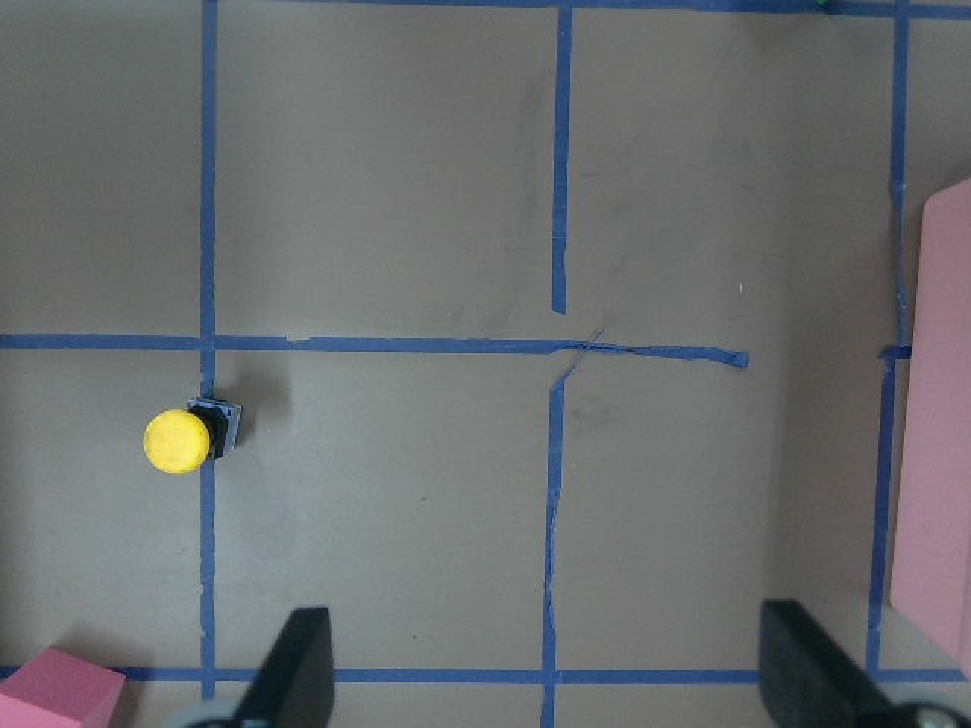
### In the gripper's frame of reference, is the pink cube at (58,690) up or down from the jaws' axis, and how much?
You'd move 18.5 cm down.

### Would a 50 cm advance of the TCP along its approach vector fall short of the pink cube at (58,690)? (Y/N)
N

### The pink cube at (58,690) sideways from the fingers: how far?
I'd say 29.6 cm left.

